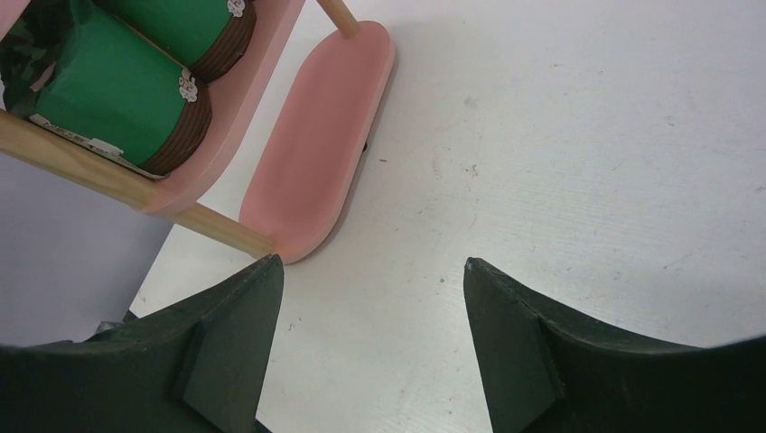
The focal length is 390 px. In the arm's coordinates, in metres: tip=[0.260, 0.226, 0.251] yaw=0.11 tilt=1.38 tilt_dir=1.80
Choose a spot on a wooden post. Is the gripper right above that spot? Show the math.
Wooden post: at (30, 143)
Spot straight below the gripper: (519, 349)
Error right in the picture: about -0.278 m
Error up in the picture: about 0.132 m
Picture right, in the arm's axes = (cos(yaw), sin(yaw)) = (cos(0.11), sin(0.11)) = (0.994, 0.110)
Picture up, in the arm's axes = (-sin(yaw), cos(yaw)) = (-0.110, 0.994)
Move = error right * picture right + error up * picture up = -0.278 * (0.994, 0.110) + 0.132 * (-0.110, 0.994) = (-0.291, 0.101) m
New position = tip + move = (0.260, 0.226) + (-0.291, 0.101) = (-0.031, 0.327) m
Distance to move = sqrt((-0.291)^2 + 0.101^2) = 0.308 m
Lined up (within 0.02 m)? 0.308 >= 0.02, so no
